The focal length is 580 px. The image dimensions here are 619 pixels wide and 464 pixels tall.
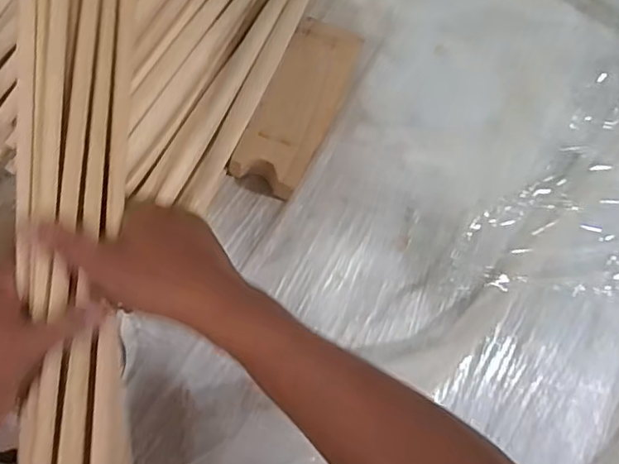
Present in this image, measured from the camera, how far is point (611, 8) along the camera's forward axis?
78.1 centimetres

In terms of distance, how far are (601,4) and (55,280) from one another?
746 millimetres

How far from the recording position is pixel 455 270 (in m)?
0.70

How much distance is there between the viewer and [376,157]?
72.2 centimetres

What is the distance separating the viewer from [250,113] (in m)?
0.66

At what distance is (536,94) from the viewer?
771 mm

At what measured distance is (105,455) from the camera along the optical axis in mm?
400

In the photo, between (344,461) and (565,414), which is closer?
(344,461)

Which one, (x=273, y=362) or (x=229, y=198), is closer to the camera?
(x=273, y=362)

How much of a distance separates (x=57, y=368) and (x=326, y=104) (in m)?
0.43

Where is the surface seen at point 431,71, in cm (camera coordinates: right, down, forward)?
(14.5, -20.2, 74.8)

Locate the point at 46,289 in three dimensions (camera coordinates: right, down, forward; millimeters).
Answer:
(-185, 41, 384)

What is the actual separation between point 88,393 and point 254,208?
341mm

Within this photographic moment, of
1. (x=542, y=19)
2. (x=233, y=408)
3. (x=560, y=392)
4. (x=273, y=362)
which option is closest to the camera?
(x=273, y=362)

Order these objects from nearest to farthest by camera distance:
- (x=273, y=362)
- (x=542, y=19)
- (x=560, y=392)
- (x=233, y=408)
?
(x=273, y=362) → (x=233, y=408) → (x=560, y=392) → (x=542, y=19)

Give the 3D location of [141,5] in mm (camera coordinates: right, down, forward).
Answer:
(-192, -260, 619)

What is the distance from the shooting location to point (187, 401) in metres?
0.63

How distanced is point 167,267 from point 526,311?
18.16 inches

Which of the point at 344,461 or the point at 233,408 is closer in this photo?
the point at 344,461

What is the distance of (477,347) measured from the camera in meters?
0.69

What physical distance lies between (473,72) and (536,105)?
86 mm

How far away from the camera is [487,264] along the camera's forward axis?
2.317 feet

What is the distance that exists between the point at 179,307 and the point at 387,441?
5.93 inches
